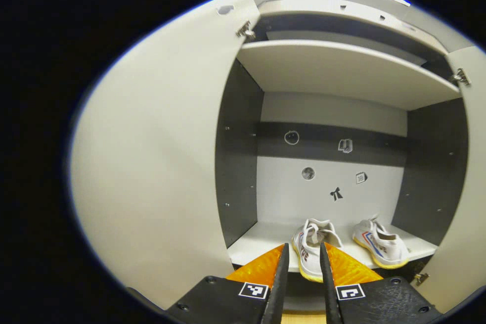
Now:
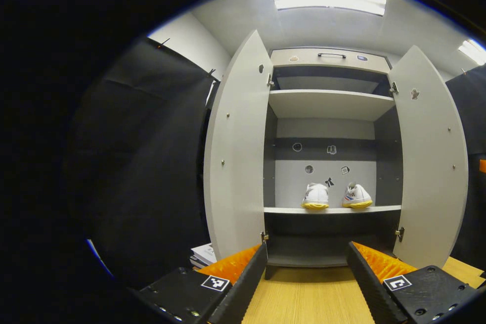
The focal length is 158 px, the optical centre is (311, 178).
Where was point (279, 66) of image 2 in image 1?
[270, 14]
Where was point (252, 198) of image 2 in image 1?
[205, 264]
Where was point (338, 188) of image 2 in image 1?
[349, 202]
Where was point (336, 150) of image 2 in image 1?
[353, 147]
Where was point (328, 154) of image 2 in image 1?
[339, 152]
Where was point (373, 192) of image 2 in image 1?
[392, 209]
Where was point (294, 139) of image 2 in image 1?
[288, 126]
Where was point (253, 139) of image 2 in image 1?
[183, 149]
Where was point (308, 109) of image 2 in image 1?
[315, 79]
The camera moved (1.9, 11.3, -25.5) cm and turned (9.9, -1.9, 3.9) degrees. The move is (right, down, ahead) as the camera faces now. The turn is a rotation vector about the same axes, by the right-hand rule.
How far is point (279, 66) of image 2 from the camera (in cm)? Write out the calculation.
In image 1: (270, 14)
Lens distortion: too large to triangulate
Depth: about 47.5 cm
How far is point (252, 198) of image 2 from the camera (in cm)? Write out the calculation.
In image 1: (205, 264)
Lens distortion: too large to triangulate
Depth: about 38.6 cm
